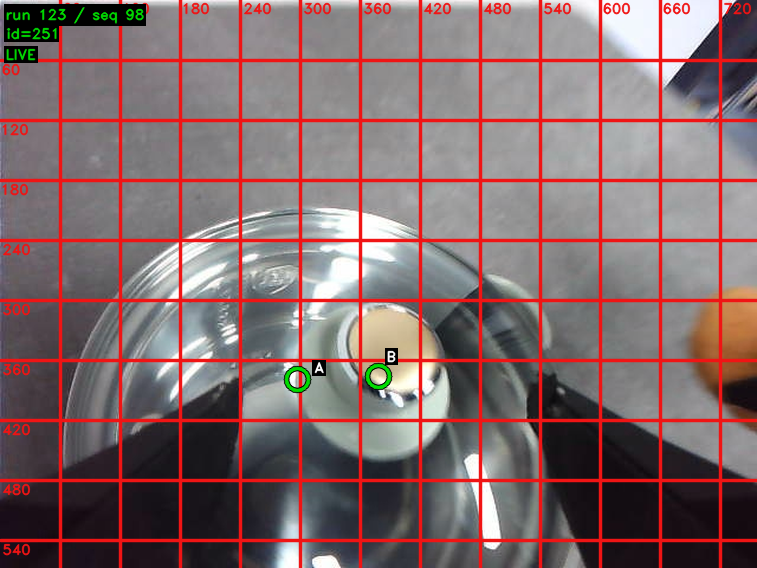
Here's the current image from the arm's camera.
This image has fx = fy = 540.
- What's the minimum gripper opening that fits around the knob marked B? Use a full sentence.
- Side to side, the width of the knob marked B is about 6.3 cm.
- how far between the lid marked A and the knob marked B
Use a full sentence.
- Measured in 3D, the distance from the lid marked A to the knob marked B is 4.2 cm.
